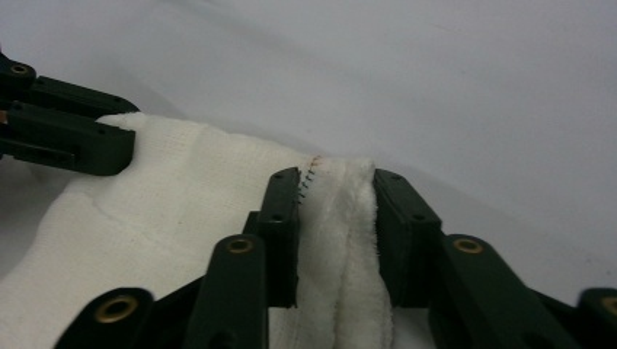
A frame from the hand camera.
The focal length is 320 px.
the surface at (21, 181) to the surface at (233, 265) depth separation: 10.5 centimetres
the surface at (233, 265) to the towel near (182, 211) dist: 4.7 centimetres
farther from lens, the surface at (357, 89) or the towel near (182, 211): the surface at (357, 89)
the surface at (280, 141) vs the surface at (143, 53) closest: the surface at (280, 141)
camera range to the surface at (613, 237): 9.4 centimetres
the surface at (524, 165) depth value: 10.9 centimetres
